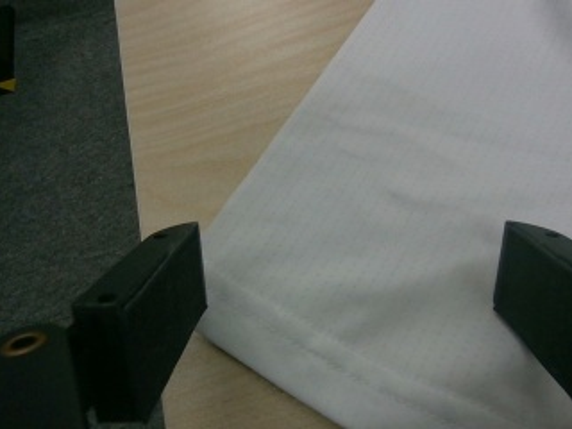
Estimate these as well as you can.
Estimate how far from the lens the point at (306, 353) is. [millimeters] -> about 106 millimeters
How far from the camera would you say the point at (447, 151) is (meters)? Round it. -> about 0.12 meters
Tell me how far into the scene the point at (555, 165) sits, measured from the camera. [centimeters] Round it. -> about 11 centimeters
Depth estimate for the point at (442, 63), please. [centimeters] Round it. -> about 13 centimeters
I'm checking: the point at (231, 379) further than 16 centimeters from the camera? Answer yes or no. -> no
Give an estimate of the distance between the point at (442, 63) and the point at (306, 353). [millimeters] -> about 108 millimeters
